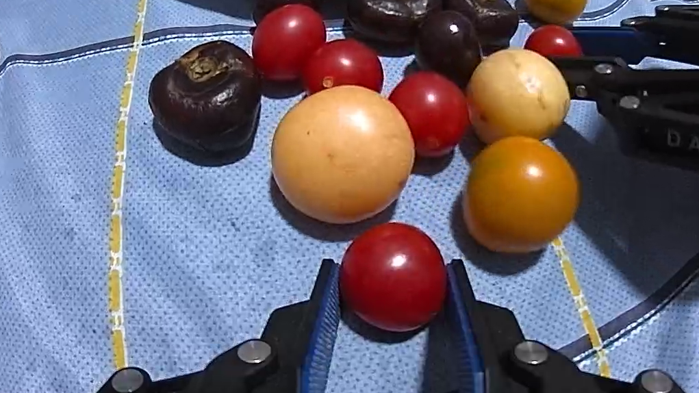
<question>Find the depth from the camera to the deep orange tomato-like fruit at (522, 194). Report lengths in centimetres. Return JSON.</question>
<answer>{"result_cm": 12.2}</answer>
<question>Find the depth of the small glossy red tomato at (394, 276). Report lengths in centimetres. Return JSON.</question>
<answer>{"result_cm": 10.7}</answer>
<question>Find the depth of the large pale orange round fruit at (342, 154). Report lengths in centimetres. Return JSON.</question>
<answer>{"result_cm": 11.7}</answer>
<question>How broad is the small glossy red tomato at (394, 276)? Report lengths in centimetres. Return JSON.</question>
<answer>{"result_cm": 2.9}</answer>
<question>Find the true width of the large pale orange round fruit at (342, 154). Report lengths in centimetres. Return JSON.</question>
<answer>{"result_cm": 4.3}</answer>
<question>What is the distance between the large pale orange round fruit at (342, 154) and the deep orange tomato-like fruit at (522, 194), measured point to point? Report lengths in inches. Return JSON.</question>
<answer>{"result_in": 2.1}</answer>
